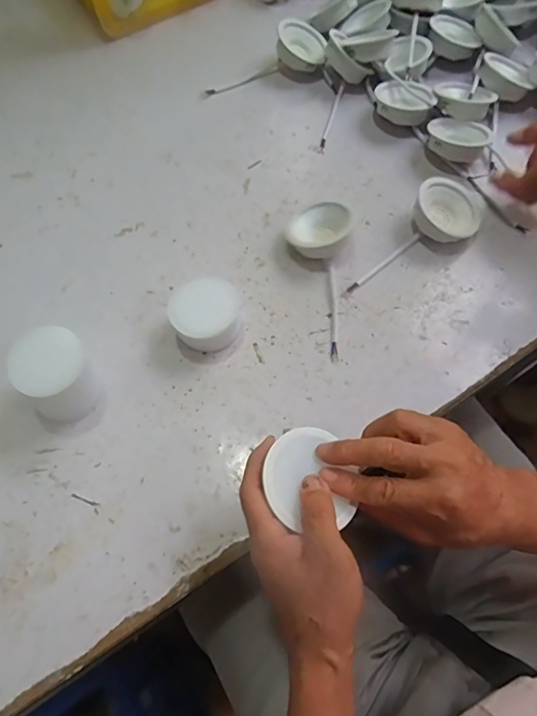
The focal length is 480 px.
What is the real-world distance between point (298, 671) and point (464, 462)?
162 millimetres

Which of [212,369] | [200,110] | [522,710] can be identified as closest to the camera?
[522,710]

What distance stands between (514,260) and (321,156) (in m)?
0.244

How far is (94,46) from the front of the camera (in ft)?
2.112

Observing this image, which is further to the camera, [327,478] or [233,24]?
[233,24]

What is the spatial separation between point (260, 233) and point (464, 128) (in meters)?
0.269

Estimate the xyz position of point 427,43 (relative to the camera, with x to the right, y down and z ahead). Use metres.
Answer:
(0.196, -0.388, 0.594)

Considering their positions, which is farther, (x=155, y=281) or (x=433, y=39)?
(x=433, y=39)

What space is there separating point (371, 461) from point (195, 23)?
645mm

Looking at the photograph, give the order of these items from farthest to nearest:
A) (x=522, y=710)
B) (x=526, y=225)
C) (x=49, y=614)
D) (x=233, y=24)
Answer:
(x=233, y=24)
(x=526, y=225)
(x=49, y=614)
(x=522, y=710)

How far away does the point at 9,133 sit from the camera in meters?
0.582

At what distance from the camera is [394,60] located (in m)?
0.603

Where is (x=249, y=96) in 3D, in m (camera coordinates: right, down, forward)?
(-0.024, -0.330, 0.608)

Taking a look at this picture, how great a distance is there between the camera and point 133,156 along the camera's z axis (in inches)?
22.24

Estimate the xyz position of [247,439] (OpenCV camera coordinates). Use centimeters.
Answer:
(-1.9, 7.2, 42.4)

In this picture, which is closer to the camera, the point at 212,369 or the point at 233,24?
the point at 212,369

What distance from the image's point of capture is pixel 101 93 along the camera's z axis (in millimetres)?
608

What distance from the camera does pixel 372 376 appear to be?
1.463 ft

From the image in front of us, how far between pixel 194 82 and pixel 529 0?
1.480 feet

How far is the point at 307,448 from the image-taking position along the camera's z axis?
0.339 metres

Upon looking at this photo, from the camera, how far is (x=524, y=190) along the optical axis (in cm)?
49.1

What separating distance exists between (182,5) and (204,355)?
0.528 meters

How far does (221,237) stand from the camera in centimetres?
51.6
